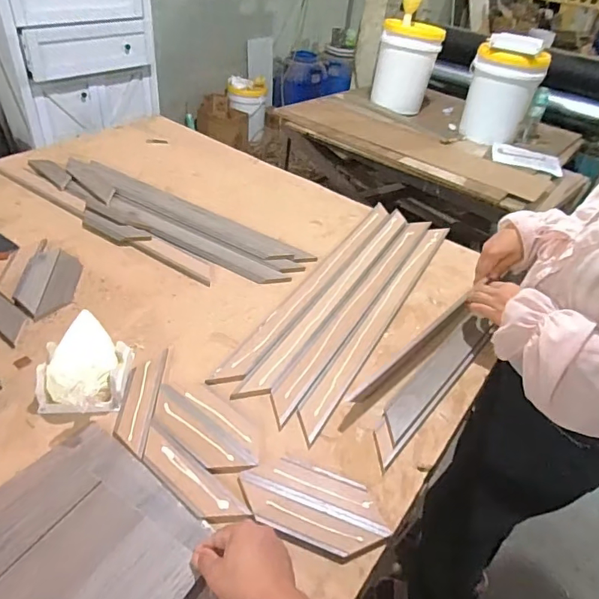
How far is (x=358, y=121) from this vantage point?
2.029 m

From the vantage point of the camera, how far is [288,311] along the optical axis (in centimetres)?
81.4

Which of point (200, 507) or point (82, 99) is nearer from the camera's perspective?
point (200, 507)

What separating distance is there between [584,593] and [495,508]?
2.550 ft

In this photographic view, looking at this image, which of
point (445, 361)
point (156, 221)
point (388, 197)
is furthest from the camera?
point (388, 197)

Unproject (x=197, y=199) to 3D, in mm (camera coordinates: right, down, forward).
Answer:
(-241, -237, 1101)

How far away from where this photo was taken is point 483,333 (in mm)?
799

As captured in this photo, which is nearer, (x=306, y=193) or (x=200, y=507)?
(x=200, y=507)

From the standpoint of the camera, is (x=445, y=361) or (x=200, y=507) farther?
(x=445, y=361)

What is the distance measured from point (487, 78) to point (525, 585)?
1.814 metres

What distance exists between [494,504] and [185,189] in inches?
37.59

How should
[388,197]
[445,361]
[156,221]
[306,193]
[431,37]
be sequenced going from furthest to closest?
1. [388,197]
2. [431,37]
3. [306,193]
4. [156,221]
5. [445,361]

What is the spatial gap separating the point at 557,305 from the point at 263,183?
730 mm

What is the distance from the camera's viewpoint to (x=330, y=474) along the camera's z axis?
1.939ft

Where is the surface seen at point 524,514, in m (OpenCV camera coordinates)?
(0.422, 0.403, 0.869)

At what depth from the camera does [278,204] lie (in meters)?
1.107

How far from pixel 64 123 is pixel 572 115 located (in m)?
2.569

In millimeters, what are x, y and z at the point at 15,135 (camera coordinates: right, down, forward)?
(-1464, -847, 2385)

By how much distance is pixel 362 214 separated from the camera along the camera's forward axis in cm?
108.9

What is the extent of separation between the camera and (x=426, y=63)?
209.3 cm

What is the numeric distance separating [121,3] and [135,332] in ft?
6.871

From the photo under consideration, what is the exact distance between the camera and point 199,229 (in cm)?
98.5

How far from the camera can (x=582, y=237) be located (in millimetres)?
655
